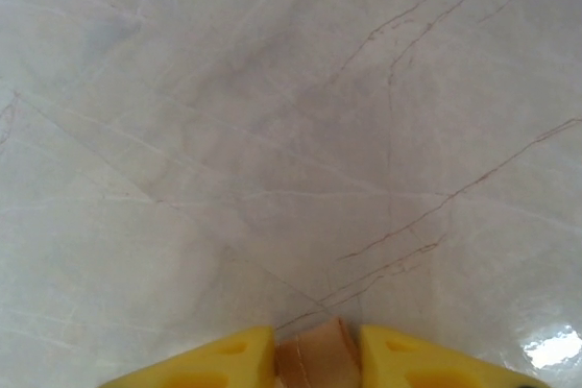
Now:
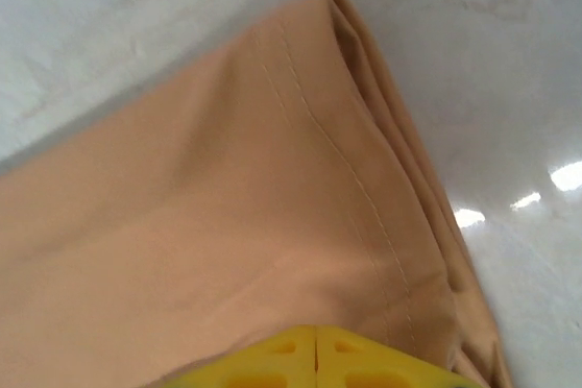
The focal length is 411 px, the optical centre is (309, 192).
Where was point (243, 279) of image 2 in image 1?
out of view
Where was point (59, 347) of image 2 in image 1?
out of view
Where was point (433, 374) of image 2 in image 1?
on the gripper
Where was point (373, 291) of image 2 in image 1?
out of view
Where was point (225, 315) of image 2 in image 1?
out of view
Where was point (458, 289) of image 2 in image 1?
out of view
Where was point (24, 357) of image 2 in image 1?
out of view
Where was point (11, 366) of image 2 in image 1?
out of view
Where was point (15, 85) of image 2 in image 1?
out of view
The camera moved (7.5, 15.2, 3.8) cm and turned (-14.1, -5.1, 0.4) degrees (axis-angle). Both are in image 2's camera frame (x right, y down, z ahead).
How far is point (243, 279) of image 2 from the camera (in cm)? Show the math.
In image 1: out of view, so can't triangulate
Depth by eye ~ 12.3 cm
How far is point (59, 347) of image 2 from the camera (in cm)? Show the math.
In image 1: out of view, so can't triangulate
Depth by eye ~ 15.6 cm
